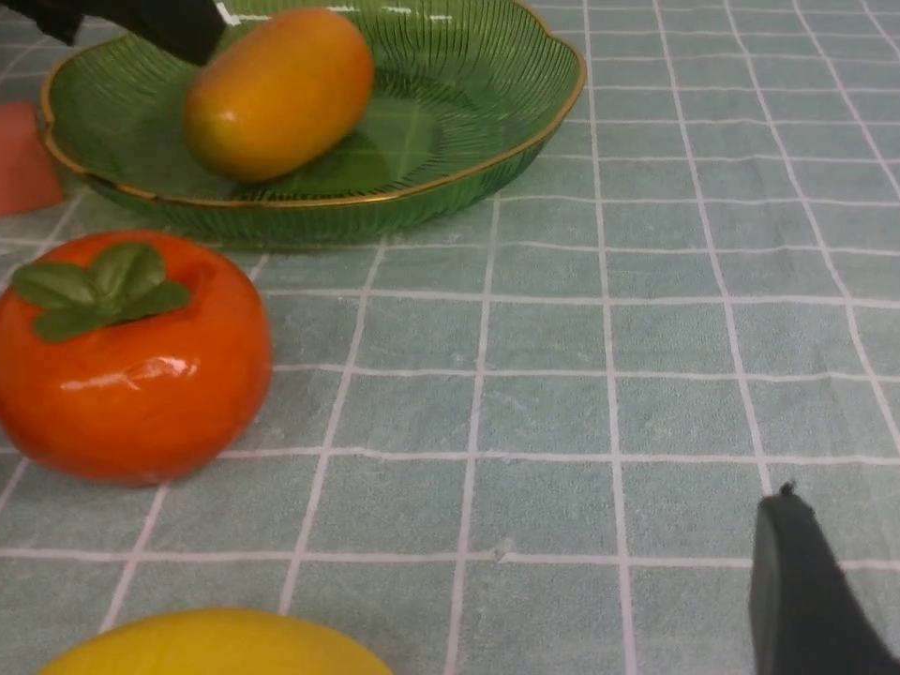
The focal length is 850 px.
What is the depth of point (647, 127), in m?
0.458
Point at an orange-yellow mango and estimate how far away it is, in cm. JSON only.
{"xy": [279, 93], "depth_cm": 35.9}
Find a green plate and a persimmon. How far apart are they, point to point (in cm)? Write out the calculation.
Green plate: at (457, 104), depth ≈ 46.6 cm
Persimmon: at (124, 362), depth ≈ 23.4 cm
Difference across the image ≈ 15.4 cm
Depth difference = 46.6 − 23.4 = 23.2 cm
Total distance = √(difference across the image² + depth difference²) = √(15.4² + 23.2²) = 27.8 cm
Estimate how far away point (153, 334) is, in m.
0.241
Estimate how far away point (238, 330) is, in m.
0.258
